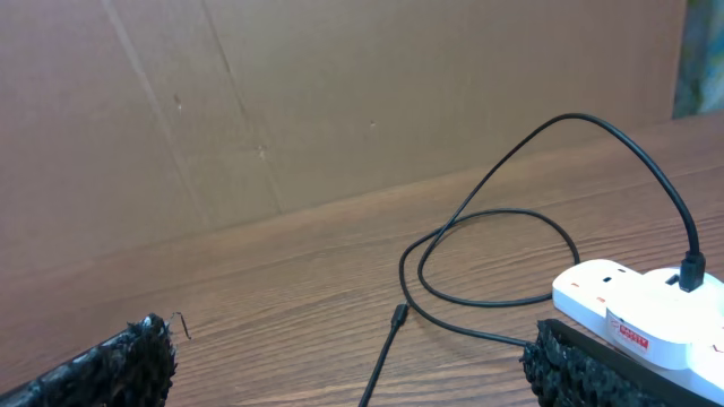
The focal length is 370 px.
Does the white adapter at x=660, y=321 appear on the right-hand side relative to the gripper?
yes
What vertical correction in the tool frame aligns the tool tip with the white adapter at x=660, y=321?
0.088 metres down
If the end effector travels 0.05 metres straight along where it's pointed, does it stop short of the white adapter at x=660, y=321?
yes
